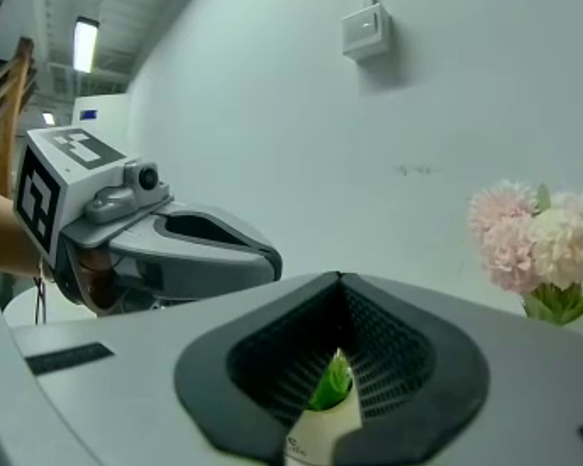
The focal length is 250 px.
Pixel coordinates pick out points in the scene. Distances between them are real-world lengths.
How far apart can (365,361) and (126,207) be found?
0.178 m

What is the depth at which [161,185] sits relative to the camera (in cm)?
21.6

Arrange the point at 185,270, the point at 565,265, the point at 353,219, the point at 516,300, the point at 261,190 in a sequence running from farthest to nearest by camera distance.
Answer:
the point at 261,190 > the point at 353,219 > the point at 516,300 > the point at 185,270 > the point at 565,265

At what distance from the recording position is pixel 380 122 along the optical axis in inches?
15.96

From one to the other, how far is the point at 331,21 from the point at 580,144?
54.4 cm

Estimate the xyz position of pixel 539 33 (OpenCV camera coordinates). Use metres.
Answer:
(0.343, -0.260, 0.174)

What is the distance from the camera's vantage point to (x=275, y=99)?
61.6cm

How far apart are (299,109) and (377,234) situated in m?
0.342

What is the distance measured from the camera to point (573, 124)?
0.607 feet

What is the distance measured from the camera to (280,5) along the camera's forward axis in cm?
55.8

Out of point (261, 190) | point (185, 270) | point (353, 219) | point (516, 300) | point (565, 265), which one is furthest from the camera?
point (261, 190)

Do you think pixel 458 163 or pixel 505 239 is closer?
pixel 505 239

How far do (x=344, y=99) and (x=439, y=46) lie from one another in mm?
212

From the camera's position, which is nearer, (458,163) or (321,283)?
(321,283)

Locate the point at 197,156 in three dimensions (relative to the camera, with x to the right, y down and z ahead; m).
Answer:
(-0.402, -0.299, 1.043)

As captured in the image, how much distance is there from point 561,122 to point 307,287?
38.3 cm

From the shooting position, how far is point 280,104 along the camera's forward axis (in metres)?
0.604

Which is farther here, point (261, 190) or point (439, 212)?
point (261, 190)

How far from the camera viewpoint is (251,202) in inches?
29.57

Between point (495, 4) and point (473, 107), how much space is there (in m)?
0.183

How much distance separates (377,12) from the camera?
1.041ft

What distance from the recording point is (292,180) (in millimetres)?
606

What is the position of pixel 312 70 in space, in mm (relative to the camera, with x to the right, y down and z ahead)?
(36, -365, 503)
